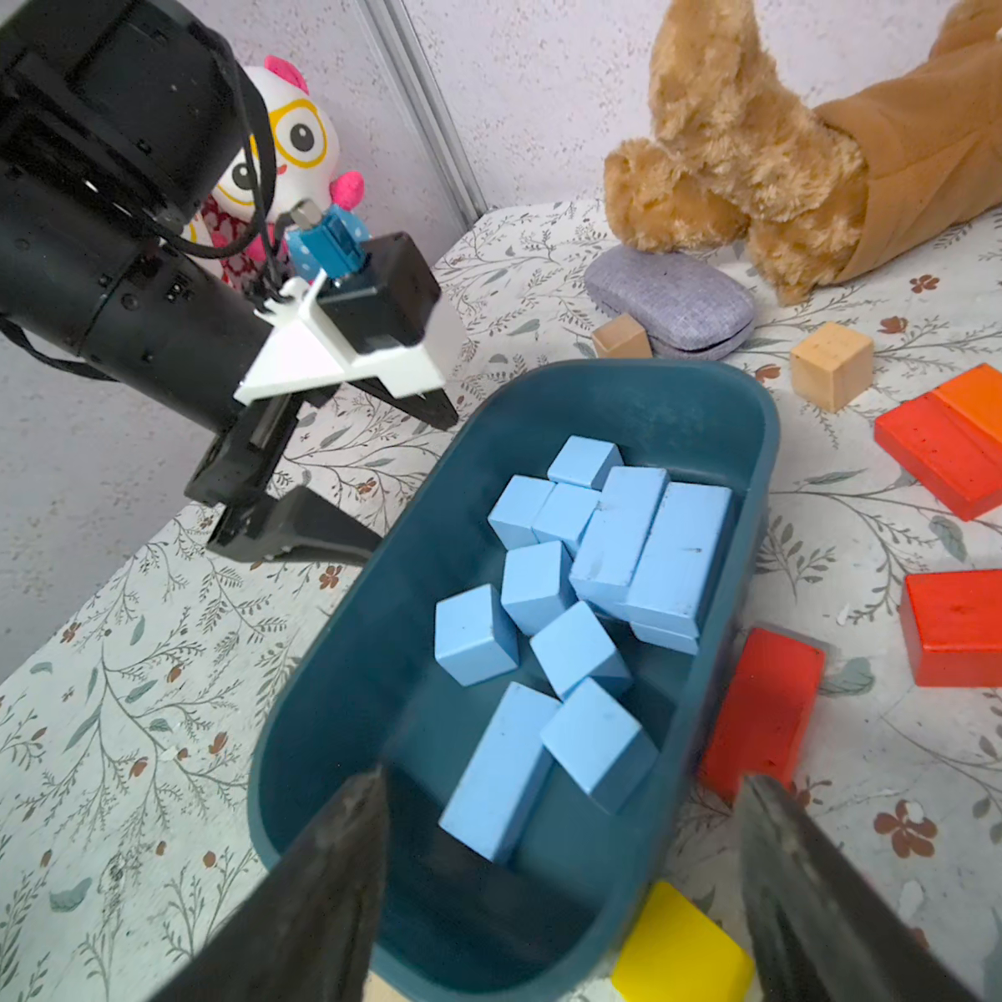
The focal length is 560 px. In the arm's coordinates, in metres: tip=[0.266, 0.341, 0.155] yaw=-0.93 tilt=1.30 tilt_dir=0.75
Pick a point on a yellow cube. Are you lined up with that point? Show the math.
Yellow cube: at (682, 962)
Spot straight below the gripper: (707, 943)
Gap right in the image ≈ -0.009 m
Gap up in the image ≈ -0.003 m
Image right, in the arm's axes = (cos(yaw), sin(yaw)) = (cos(-0.93), sin(-0.93)) = (0.598, -0.802)
Image up, in the arm's axes = (-sin(yaw), cos(yaw)) = (0.802, 0.598)
Move = gap right * image right + gap up * image up = -0.009 * (0.598, -0.802) + (-0.003) * (0.802, 0.598) = (-0.008, 0.005) m
Target = tip + move = (0.266, 0.341) + (-0.008, 0.005) = (0.258, 0.346) m
Distance to move = sqrt((-0.008)^2 + 0.005^2) = 0.009 m
Lined up (within 0.02 m)? 0.009 < 0.02, so yes
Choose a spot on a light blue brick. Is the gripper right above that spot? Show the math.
Light blue brick: at (498, 787)
Spot straight below the gripper: (707, 943)
Gap right in the image ≈ -0.072 m
Gap up in the image ≈ 0.049 m
Image right, in the arm's axes = (cos(yaw), sin(yaw)) = (cos(-0.93), sin(-0.93)) = (0.598, -0.802)
Image up, in the arm's axes = (-sin(yaw), cos(yaw)) = (0.802, 0.598)
Move = gap right * image right + gap up * image up = -0.072 * (0.598, -0.802) + 0.049 * (0.802, 0.598) = (-0.004, 0.087) m
Target = tip + move = (0.266, 0.341) + (-0.004, 0.087) = (0.262, 0.428) m
Distance to move = sqrt((-0.004)^2 + 0.087^2) = 0.087 m
Lined up (within 0.02 m)? 0.087 >= 0.02, so no
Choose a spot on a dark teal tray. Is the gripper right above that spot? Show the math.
Dark teal tray: at (488, 930)
Spot straight below the gripper: (707, 943)
Gap right in the image ≈ -0.080 m
Gap up in the image ≈ 0.010 m
Image right, in the arm's axes = (cos(yaw), sin(yaw)) = (cos(-0.93), sin(-0.93)) = (0.598, -0.802)
Image up, in the arm's axes = (-sin(yaw), cos(yaw)) = (0.802, 0.598)
Move = gap right * image right + gap up * image up = -0.080 * (0.598, -0.802) + 0.010 * (0.802, 0.598) = (-0.040, 0.070) m
Target = tip + move = (0.266, 0.341) + (-0.040, 0.070) = (0.226, 0.411) m
Distance to move = sqrt((-0.040)^2 + 0.070^2) = 0.081 m
Lined up (within 0.02 m)? 0.081 >= 0.02, so no
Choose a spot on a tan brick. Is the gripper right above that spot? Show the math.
Tan brick: at (832, 360)
Spot straight below the gripper: (707, 943)
Gap right in the image ≈ 0.107 m
Gap up in the image ≈ 0.221 m
Image right, in the arm's axes = (cos(yaw), sin(yaw)) = (cos(-0.93), sin(-0.93)) = (0.598, -0.802)
Image up, in the arm's axes = (-sin(yaw), cos(yaw)) = (0.802, 0.598)
Move = gap right * image right + gap up * image up = 0.107 * (0.598, -0.802) + 0.221 * (0.802, 0.598) = (0.241, 0.046) m
Target = tip + move = (0.266, 0.341) + (0.241, 0.046) = (0.507, 0.387) m
Distance to move = sqrt(0.241^2 + 0.046^2) = 0.245 m
Lined up (within 0.02 m)? 0.245 >= 0.02, so no
